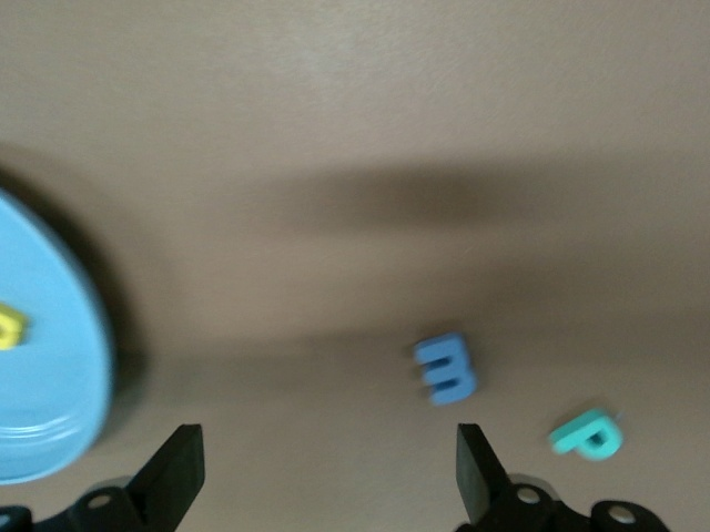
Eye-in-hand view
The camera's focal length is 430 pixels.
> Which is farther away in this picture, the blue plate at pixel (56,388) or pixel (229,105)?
the blue plate at pixel (56,388)
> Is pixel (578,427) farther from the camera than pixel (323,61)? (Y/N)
Y
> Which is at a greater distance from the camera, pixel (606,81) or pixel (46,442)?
pixel (46,442)
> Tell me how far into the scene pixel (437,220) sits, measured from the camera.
204 millimeters
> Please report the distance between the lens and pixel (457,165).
195 millimeters
